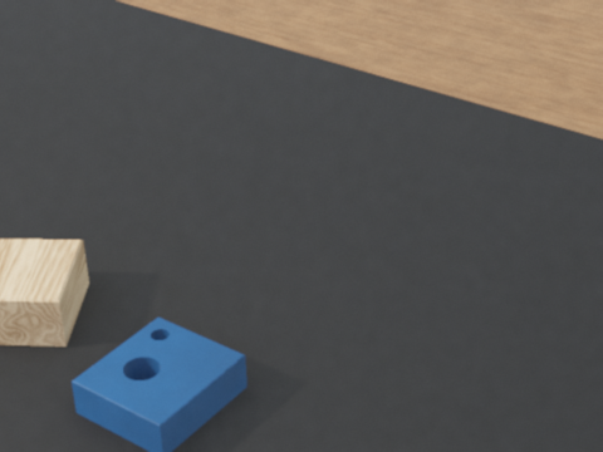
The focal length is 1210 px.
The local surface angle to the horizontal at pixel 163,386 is 0 degrees.
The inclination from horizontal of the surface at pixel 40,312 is 90 degrees.
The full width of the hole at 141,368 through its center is 0.7 inches.
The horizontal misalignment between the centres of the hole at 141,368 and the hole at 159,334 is 1.1 inches.
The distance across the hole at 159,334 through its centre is 0.4 inches.
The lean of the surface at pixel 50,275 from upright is 90 degrees.
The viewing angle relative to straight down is 58 degrees.
